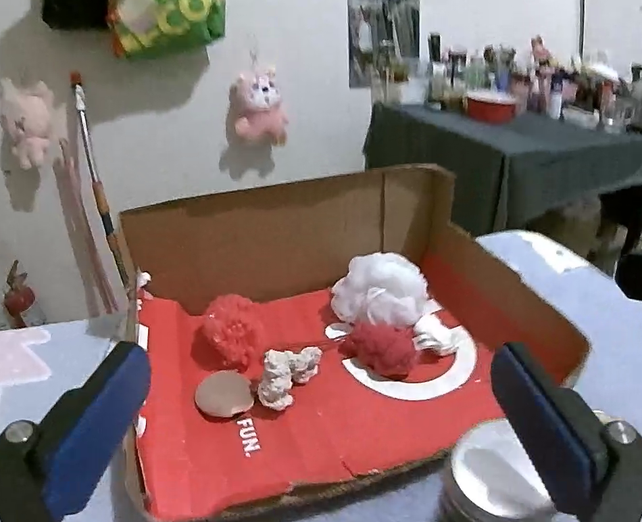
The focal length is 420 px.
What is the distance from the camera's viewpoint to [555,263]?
20.43 inches

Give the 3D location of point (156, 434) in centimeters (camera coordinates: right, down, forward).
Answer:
(-12.4, 13.5, 28.0)

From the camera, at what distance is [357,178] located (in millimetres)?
434

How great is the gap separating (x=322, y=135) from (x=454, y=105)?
18.64 inches

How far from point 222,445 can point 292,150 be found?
121.7cm

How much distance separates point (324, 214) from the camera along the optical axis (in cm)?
44.2

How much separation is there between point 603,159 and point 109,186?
1576 mm

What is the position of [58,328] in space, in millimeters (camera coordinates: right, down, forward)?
(-311, 86, 419)

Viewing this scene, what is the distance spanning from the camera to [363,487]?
0.887ft

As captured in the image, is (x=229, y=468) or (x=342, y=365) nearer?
(x=229, y=468)

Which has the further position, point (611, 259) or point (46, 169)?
point (611, 259)

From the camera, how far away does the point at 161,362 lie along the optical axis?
34.8 cm

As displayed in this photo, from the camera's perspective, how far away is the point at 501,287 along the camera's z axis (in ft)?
1.28

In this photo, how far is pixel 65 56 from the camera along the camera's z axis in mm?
972

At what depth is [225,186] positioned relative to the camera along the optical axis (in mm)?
1378

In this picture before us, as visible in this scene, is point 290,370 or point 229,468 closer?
point 229,468

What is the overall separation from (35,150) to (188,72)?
0.54 meters

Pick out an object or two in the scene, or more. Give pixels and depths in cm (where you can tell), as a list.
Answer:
- red knitted ball (381, 349): 36.2 cm
- coral mesh puff (232, 332)
- white bath puff (383, 293): 39.7 cm
- round tan disc (221, 394): 33.6 cm
- white jar (488, 491): 14.8 cm
